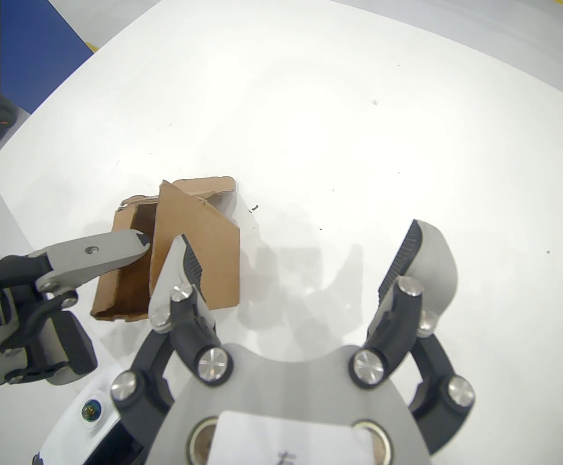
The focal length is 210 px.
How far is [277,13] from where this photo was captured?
352mm

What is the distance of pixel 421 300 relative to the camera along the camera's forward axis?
0.227ft

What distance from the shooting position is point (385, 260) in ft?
0.692

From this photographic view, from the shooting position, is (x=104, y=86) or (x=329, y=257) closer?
(x=329, y=257)

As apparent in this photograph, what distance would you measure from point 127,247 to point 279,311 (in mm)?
139

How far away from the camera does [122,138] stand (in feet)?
0.954

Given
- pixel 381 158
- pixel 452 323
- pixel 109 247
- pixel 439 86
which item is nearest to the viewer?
pixel 109 247

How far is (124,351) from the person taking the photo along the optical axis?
0.201m

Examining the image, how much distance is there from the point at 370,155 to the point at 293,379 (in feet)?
0.817

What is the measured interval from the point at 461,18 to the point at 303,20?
5.744ft

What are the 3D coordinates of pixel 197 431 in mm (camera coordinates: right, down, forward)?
(-21, 49, 46)

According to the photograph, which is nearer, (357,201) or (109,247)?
(109,247)

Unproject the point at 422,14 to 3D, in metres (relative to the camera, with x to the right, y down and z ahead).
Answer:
(0.875, -1.373, 1.299)

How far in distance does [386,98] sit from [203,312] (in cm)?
32.0

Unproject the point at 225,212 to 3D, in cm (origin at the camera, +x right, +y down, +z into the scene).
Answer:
(-7.1, -1.2, 24.1)

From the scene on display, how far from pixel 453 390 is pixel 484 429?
19.3cm

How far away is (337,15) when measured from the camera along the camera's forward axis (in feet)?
1.106

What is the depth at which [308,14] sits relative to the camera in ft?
1.128

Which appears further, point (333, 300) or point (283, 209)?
point (283, 209)

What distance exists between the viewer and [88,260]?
104mm

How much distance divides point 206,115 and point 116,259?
24.7 centimetres

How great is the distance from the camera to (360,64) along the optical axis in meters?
0.298

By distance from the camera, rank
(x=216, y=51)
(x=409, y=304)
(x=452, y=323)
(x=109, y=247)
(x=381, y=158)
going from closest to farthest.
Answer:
1. (x=409, y=304)
2. (x=109, y=247)
3. (x=452, y=323)
4. (x=381, y=158)
5. (x=216, y=51)
